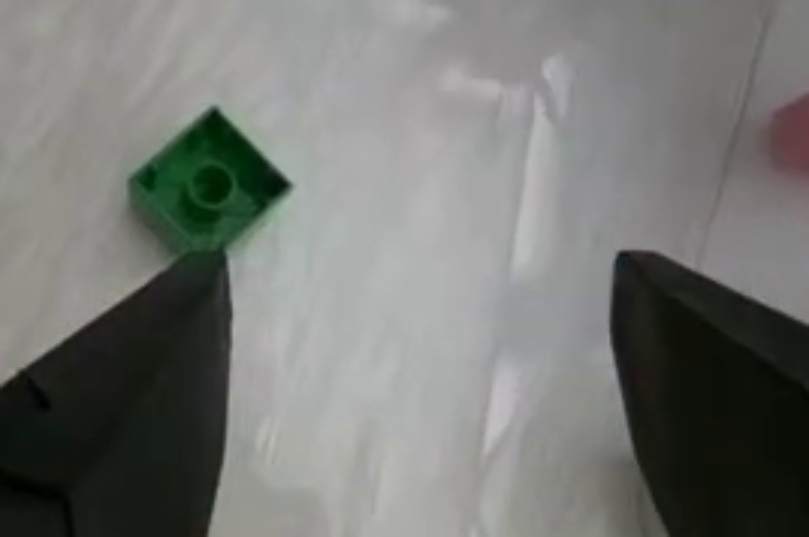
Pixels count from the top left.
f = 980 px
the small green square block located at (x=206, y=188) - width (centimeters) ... 3.6
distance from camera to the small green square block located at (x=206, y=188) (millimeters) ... 273
